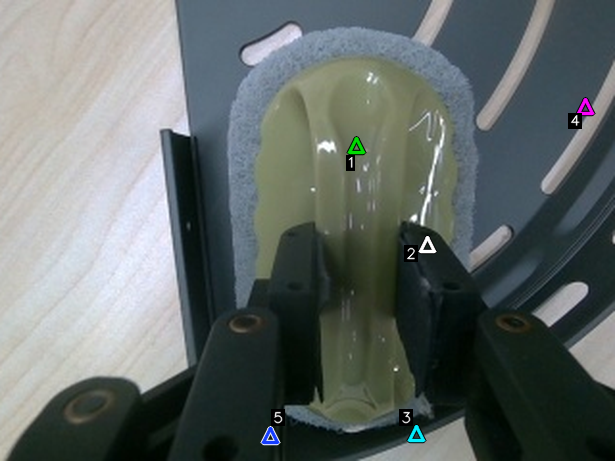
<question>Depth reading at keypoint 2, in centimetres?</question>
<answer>9.2 cm.</answer>
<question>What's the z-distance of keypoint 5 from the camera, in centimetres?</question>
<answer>5.0 cm.</answer>
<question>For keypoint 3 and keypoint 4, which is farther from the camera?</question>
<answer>Keypoint 4.</answer>
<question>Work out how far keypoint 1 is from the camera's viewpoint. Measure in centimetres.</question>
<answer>9.6 cm.</answer>
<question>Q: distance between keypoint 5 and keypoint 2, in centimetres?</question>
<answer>5.6 cm.</answer>
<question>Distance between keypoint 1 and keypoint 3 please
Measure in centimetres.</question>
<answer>11.0 cm.</answer>
